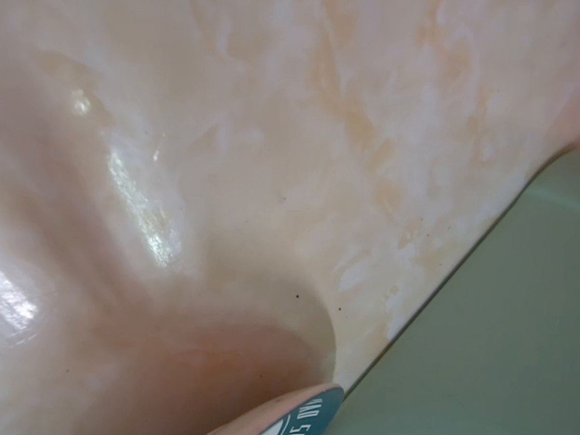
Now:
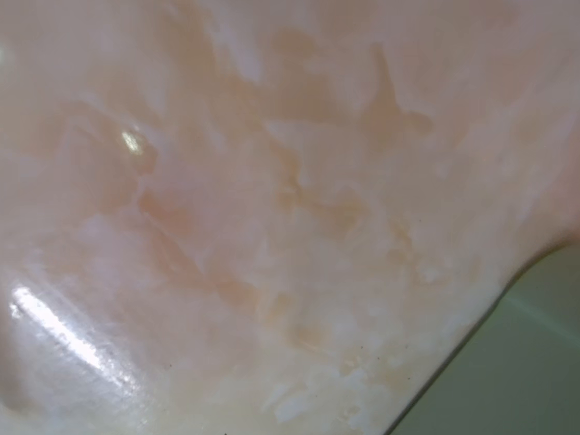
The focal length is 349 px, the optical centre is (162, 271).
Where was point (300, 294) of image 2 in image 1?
[399, 145]
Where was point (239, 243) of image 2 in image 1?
[376, 70]
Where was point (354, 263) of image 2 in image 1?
[443, 122]
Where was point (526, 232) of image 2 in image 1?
[556, 127]
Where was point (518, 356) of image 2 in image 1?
[536, 236]
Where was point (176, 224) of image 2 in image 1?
[339, 30]
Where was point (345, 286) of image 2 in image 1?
[430, 146]
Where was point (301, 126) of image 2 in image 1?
out of view
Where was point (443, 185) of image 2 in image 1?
[523, 57]
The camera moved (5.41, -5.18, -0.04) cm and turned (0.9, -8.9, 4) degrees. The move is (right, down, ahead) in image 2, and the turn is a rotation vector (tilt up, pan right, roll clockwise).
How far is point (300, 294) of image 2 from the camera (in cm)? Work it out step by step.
In image 1: (399, 145)
Lens distortion: small, but non-square pixels can throw off triangulation
Depth ~ 10.7 cm
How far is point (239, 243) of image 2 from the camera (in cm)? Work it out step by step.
In image 1: (376, 70)
Lens distortion: small, but non-square pixels can throw off triangulation
Depth ~ 9.4 cm
